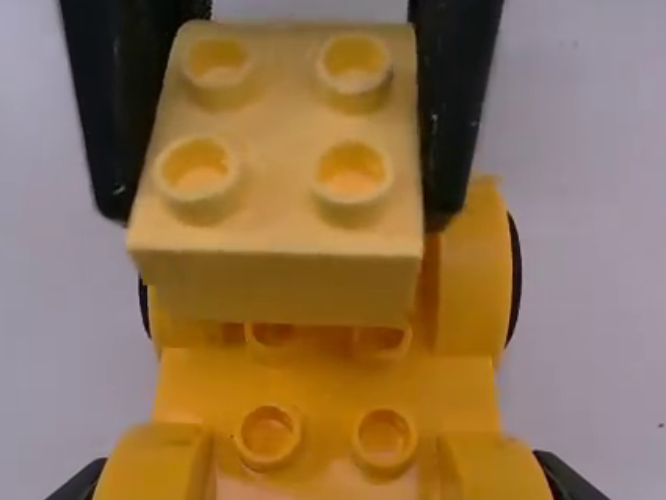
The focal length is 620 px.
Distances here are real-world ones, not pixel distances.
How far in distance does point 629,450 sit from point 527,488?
0.173 ft

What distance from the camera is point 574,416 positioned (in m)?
0.117

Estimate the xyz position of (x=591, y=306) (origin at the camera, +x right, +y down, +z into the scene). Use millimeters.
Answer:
(54, 12, 129)

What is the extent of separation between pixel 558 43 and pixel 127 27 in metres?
0.136

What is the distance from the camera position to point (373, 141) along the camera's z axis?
0.238ft

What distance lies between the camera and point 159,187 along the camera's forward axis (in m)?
0.066

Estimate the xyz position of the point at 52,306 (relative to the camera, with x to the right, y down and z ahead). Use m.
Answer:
(-0.060, 0.012, 0.130)

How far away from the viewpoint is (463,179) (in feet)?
0.233

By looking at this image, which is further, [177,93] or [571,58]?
[571,58]

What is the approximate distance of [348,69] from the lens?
77mm

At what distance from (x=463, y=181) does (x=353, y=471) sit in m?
0.043

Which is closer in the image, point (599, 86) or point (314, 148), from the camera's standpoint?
point (314, 148)

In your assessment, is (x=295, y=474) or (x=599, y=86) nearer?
(x=295, y=474)

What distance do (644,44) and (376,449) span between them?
0.142 metres

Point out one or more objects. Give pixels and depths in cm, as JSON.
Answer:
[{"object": "pale yellow block", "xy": [278, 206], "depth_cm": 6.8}]

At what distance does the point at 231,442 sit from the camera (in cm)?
8.7

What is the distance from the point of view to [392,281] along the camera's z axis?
2.76 inches

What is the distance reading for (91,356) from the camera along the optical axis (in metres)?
0.125
